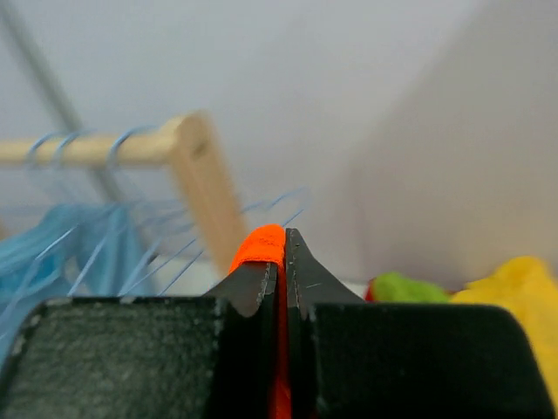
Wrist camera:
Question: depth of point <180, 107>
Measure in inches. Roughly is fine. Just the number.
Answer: 28

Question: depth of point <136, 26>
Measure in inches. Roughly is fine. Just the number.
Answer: 25

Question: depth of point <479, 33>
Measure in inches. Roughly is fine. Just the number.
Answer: 18

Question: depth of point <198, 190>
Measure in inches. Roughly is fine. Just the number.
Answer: 10

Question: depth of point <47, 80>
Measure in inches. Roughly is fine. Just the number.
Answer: 32

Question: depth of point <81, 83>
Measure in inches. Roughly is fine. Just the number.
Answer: 30

